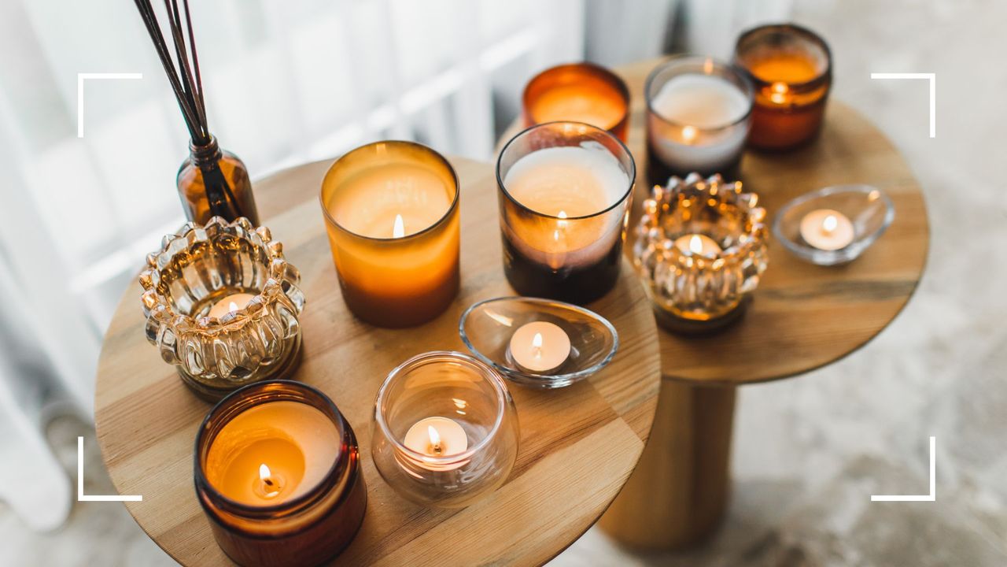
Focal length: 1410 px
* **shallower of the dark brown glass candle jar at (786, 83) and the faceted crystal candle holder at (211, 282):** faceted crystal candle holder
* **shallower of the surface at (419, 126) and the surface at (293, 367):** surface at (293, 367)
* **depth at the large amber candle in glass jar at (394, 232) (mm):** 874
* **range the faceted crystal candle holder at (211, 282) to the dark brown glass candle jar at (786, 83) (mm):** 441
